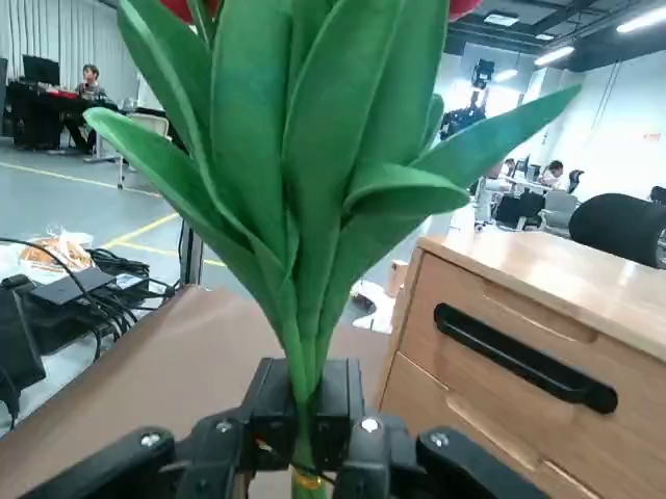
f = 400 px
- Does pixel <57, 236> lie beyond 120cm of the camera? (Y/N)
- N.
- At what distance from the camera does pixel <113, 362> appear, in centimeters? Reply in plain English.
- Looking through the camera, pixel <113, 362> is about 66.3cm away.
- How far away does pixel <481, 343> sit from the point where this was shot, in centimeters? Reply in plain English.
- Relative to the camera, pixel <481, 343> sits at a depth of 42.1cm.
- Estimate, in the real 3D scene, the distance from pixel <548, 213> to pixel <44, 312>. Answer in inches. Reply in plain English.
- The estimated distance from pixel <44, 312> to pixel <548, 213> is 200.4in.
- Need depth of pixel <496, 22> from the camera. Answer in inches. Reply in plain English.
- Looking through the camera, pixel <496, 22> is about 216.1in away.
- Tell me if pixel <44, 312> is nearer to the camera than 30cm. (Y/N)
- N.
